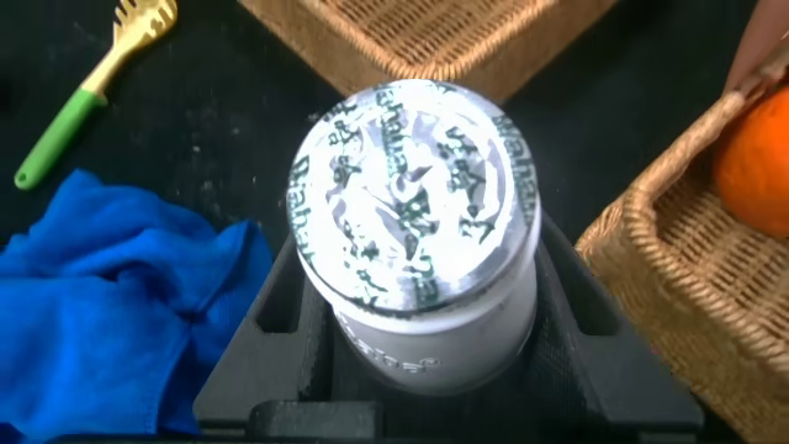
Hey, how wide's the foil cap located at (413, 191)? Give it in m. Side to side, the width of the foil cap located at (413, 191) is about 0.041 m.
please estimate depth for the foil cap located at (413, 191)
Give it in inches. The distance from the camera to the foil cap located at (413, 191) is 2.5 in.
